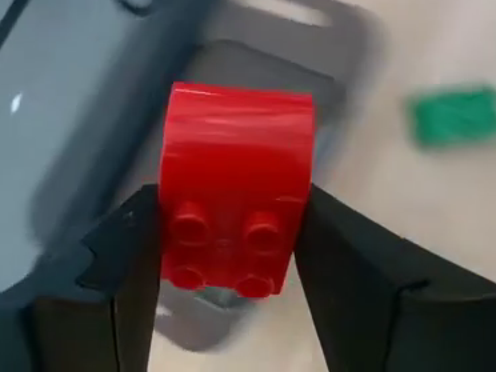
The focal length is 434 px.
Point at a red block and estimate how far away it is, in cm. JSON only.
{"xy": [236, 188], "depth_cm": 9.0}
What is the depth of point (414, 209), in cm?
25.7
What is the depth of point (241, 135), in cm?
8.7
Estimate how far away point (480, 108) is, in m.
0.24
